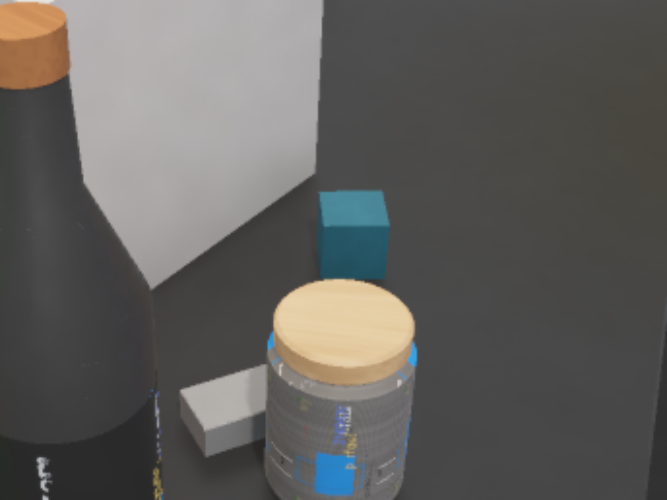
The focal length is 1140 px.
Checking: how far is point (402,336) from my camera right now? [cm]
54.5 cm

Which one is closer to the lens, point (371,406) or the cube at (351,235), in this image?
point (371,406)

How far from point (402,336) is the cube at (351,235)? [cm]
20.4 cm

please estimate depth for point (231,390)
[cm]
63.4 cm

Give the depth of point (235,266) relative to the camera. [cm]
76.7 cm

